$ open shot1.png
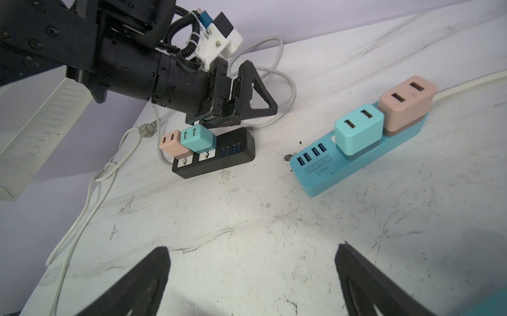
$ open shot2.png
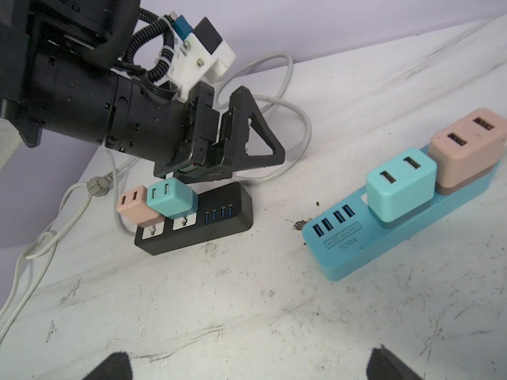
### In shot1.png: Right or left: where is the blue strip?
right

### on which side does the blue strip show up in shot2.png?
right

